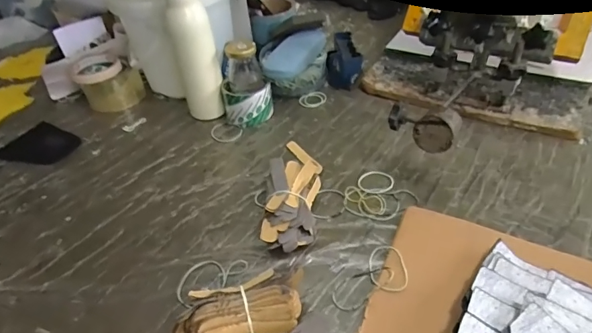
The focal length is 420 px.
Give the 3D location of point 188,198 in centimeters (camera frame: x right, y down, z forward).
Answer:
(-14.9, 4.4, 58.0)

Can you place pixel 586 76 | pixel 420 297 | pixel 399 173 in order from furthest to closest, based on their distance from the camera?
pixel 586 76 → pixel 399 173 → pixel 420 297

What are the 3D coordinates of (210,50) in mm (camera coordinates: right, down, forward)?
(-134, -181, 651)

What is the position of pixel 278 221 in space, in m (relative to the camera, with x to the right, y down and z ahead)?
(-0.020, 0.063, 0.477)

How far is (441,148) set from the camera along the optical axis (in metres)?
0.498

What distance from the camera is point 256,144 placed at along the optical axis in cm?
65.8

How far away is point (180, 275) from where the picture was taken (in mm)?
481

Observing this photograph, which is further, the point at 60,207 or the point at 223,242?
the point at 60,207

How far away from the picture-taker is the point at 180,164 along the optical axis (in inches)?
24.86

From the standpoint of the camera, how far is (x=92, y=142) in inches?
27.25

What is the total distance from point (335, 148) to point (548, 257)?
0.310m

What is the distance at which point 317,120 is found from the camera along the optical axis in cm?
69.0

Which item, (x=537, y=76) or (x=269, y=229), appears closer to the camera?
(x=269, y=229)

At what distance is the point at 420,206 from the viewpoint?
526 millimetres

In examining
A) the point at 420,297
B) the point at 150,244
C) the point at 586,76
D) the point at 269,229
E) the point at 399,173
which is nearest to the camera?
the point at 420,297

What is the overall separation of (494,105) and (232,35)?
474 millimetres

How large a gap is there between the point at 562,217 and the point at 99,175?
62.7 cm

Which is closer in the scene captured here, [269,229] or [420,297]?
[420,297]

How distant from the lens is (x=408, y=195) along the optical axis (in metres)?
0.547

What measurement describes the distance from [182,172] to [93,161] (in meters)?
0.154

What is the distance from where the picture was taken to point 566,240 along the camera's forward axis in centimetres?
46.5

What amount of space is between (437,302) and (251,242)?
8.74 inches

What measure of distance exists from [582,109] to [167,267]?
2.066 ft
